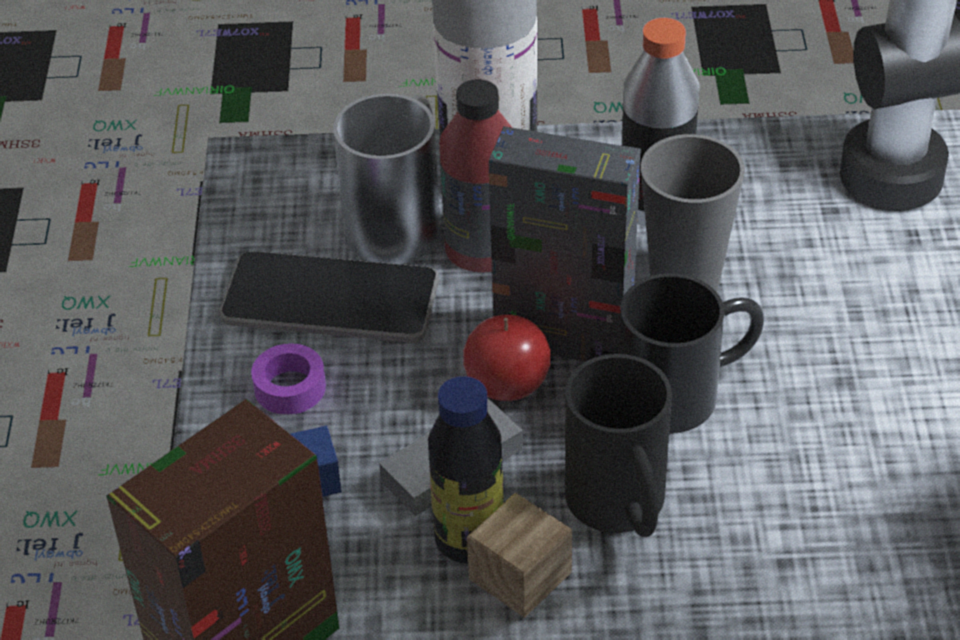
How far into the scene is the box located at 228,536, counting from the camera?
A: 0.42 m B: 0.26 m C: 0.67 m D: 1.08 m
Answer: D: 1.08 m
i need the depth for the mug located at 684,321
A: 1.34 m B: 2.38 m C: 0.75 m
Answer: A: 1.34 m
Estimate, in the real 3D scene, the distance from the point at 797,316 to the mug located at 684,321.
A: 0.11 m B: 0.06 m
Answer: A: 0.11 m
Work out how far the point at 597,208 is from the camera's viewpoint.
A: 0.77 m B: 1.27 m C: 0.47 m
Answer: B: 1.27 m
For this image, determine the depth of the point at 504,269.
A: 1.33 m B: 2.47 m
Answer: A: 1.33 m
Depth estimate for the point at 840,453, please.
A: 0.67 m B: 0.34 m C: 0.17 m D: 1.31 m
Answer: D: 1.31 m
